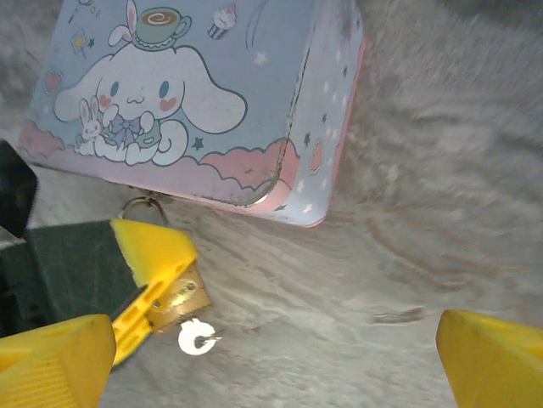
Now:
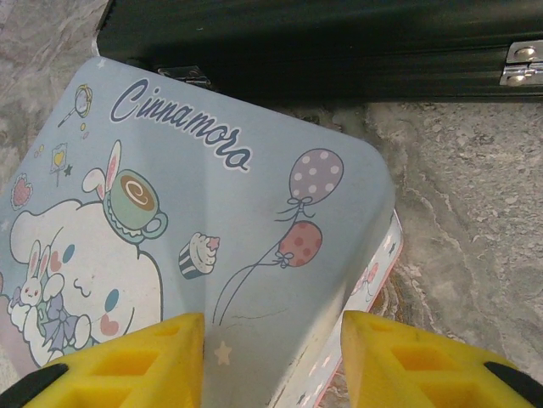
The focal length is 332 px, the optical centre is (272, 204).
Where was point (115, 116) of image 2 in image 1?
out of view
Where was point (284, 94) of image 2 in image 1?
out of view
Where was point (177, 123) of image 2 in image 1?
out of view
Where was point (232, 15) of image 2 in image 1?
out of view
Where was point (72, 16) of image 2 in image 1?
out of view
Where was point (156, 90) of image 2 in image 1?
out of view
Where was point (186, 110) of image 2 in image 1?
out of view
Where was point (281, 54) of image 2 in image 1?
out of view
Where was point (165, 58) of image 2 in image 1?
out of view
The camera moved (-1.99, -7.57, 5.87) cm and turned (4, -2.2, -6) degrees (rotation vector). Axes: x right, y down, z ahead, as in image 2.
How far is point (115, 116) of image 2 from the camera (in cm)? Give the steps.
Same point in image 1: out of view, so can't triangulate
Depth by eye ≈ 14.1 cm
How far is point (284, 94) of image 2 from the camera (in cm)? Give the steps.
Same point in image 1: out of view, so can't triangulate
Depth by eye ≈ 17.9 cm
